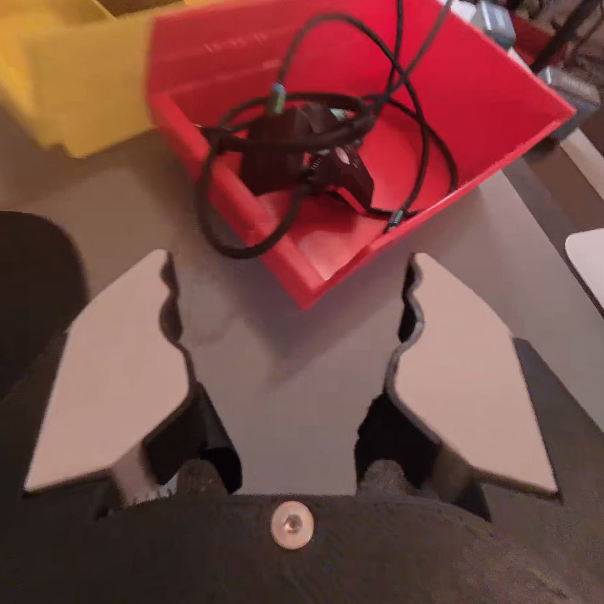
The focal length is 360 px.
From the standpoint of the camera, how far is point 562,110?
0.313 meters

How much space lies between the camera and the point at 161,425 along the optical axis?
68 millimetres

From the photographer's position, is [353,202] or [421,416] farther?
[353,202]

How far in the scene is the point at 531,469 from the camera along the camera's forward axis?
0.064 meters

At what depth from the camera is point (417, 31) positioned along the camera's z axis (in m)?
0.361

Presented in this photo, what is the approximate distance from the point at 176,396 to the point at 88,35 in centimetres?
24.2

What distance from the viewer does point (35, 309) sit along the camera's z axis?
0.708 feet

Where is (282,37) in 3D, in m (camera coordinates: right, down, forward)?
(-0.017, -0.230, 0.297)

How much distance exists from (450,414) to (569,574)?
0.085 feet

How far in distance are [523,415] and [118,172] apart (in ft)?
1.035

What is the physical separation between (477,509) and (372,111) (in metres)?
0.258

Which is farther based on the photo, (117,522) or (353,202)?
(353,202)

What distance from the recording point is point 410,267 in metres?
0.117

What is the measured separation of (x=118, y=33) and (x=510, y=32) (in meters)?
0.483

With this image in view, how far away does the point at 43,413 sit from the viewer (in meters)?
0.069

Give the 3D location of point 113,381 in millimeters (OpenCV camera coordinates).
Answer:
(-39, 16, 76)

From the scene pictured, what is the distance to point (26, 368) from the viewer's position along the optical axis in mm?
203

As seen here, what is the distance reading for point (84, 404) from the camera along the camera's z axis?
71 millimetres

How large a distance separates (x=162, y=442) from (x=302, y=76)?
381 millimetres

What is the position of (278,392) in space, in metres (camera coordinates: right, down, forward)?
(-0.016, 0.061, 0.254)
